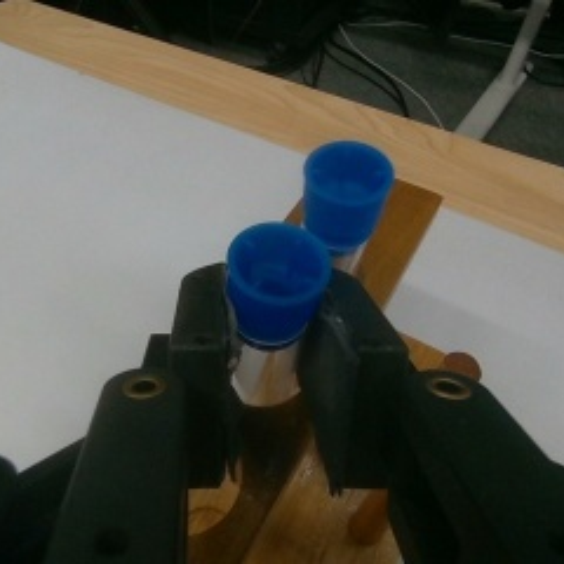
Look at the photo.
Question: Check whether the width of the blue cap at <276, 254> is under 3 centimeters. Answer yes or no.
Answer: yes

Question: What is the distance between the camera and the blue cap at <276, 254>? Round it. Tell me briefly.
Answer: From the lens, the blue cap at <276, 254> is about 8 centimeters away.

